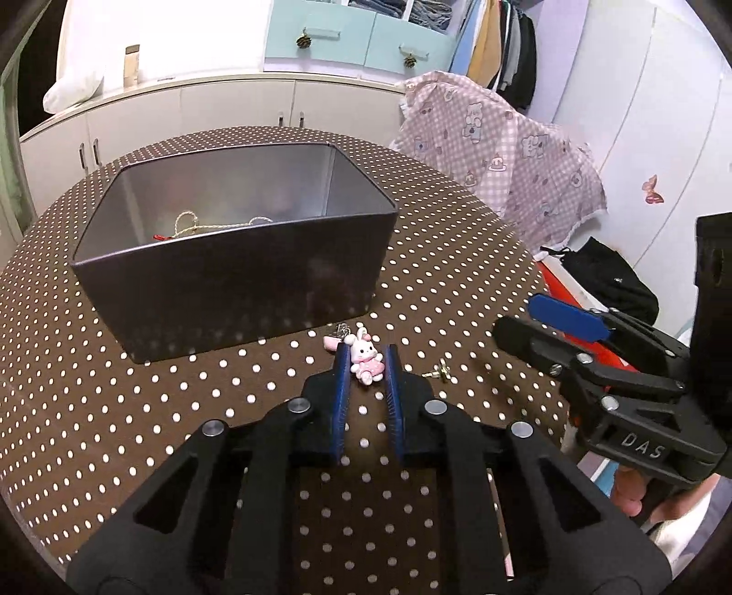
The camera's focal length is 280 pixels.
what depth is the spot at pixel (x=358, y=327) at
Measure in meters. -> 0.153 m
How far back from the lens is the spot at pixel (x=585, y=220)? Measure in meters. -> 0.962 m
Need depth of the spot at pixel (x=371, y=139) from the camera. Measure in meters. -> 0.965 m
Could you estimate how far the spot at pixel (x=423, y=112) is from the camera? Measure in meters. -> 0.887 m
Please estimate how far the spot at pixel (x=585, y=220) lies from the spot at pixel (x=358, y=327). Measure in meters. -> 1.303 m
